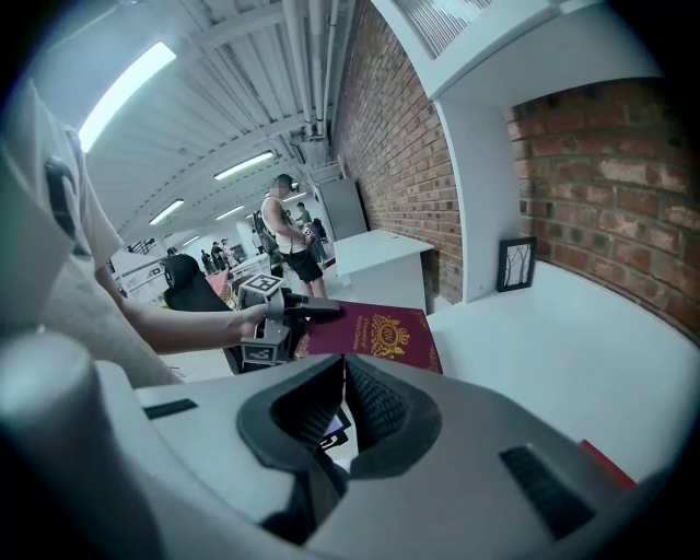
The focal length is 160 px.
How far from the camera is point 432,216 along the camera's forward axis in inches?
34.69

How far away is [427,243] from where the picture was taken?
99.6 centimetres

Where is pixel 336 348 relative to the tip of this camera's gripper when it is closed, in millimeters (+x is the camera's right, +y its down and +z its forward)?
(-11, 61, 139)

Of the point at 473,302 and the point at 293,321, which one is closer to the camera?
the point at 293,321

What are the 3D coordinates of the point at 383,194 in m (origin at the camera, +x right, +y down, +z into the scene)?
(0.345, -0.789, 1.489)

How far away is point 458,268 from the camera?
79.7 cm

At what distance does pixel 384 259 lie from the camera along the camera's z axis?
3.125 feet

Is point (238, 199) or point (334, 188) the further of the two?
point (238, 199)

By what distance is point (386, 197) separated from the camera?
1.441 meters

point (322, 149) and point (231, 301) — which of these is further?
point (322, 149)

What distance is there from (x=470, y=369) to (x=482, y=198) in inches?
14.58

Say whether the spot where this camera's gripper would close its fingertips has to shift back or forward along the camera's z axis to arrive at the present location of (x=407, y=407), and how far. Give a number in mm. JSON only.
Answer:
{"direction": "back", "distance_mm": 52}

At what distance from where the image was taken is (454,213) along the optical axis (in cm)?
69.8

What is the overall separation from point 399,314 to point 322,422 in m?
0.269

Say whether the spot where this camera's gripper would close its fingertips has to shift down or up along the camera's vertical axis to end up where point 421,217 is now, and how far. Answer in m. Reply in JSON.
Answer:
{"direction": "up", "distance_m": 0.438}

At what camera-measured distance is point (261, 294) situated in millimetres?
267

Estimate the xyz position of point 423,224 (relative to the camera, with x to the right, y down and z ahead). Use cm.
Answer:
(50.3, -33.5, 101.2)

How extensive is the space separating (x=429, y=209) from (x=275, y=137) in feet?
10.757

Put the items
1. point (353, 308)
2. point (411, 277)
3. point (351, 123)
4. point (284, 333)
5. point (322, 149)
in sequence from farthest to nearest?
point (322, 149)
point (351, 123)
point (411, 277)
point (353, 308)
point (284, 333)

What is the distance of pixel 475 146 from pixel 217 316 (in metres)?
0.617

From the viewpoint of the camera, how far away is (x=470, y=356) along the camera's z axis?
265 millimetres

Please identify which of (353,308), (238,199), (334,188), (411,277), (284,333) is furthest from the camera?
(238,199)

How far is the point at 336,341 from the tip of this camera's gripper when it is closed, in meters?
0.160

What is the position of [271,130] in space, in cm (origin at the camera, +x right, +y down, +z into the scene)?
(-126.3, -240.8, 207.5)

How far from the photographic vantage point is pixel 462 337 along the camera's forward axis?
31.1 centimetres

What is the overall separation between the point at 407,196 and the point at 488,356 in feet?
3.671

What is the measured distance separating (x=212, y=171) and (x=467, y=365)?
13.789ft
